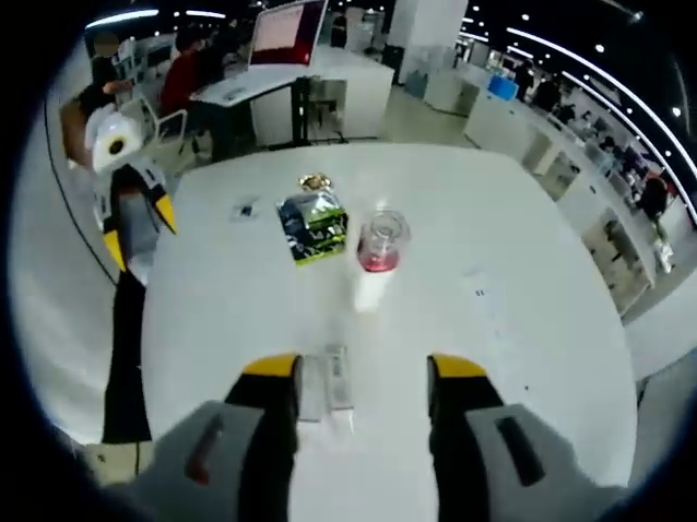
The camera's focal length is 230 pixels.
<question>i need the depth for the spot at pixel (268,238)
(Unit: metres)</question>
<answer>Approximately 0.379 metres.</answer>
<question>What's the range from the camera to the spot at pixel (511,415)? (Unit: metres)</question>
<answer>The depth is 0.048 metres.</answer>
<question>Seen from the camera, which is farther off, the spot at pixel (405,69) or the spot at pixel (536,199)?</question>
<answer>The spot at pixel (405,69) is the more distant one.</answer>
<question>Range to the spot at pixel (332,175)? (Unit: metres)</question>
<answer>I'd estimate 0.486 metres.</answer>
